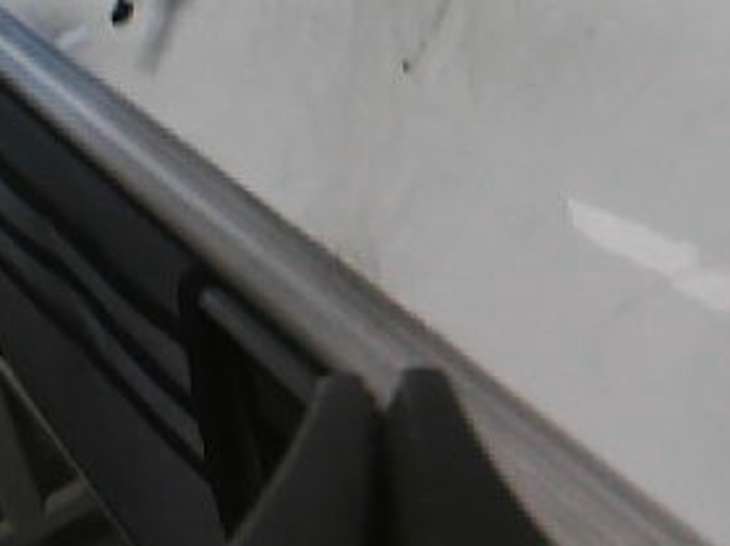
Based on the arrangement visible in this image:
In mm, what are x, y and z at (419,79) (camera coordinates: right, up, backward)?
(12, 43, -281)

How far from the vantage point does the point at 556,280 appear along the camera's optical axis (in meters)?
0.244

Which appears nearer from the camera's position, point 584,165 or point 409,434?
point 409,434

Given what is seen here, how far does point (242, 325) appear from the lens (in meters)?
0.315

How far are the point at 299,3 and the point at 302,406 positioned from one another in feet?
0.332

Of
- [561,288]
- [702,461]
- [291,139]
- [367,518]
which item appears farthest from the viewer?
[291,139]

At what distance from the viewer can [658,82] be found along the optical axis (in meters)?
0.235

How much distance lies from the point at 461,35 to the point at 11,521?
3.808 ft

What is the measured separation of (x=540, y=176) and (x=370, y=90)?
5.7 cm

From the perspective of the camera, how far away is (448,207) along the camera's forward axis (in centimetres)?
26.7

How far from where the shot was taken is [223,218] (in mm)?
316

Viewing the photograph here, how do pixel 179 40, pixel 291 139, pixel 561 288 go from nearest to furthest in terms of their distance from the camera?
pixel 561 288 < pixel 291 139 < pixel 179 40

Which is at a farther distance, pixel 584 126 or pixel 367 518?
pixel 584 126

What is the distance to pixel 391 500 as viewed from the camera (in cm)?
9.1

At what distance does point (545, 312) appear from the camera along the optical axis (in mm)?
245

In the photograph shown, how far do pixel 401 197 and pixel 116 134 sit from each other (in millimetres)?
115

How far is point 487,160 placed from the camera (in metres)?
0.262

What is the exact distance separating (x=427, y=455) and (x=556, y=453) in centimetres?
14.2

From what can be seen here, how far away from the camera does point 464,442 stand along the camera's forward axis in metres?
0.098

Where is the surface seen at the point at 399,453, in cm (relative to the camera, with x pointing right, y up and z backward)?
(0.3, -1.3, -9.7)

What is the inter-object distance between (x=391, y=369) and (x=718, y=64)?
0.293 ft

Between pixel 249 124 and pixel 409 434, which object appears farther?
pixel 249 124

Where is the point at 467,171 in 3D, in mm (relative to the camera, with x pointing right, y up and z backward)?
(21, 21, -266)
